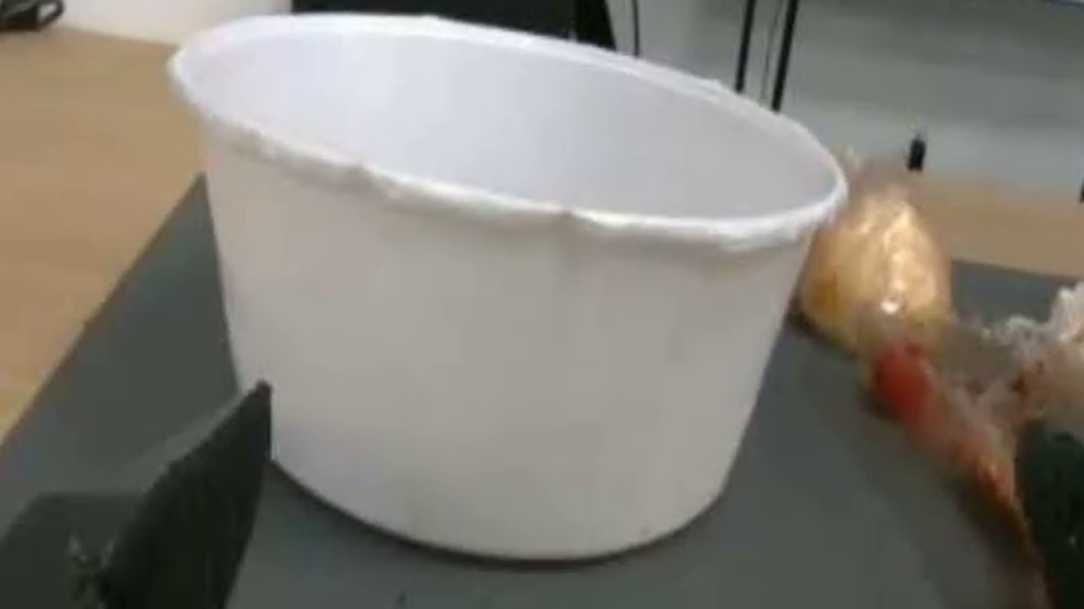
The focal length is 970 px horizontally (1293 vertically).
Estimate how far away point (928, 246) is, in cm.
48.7
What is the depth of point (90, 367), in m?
0.363
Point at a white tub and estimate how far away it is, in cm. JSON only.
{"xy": [509, 248], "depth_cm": 25.4}
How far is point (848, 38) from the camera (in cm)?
307.8
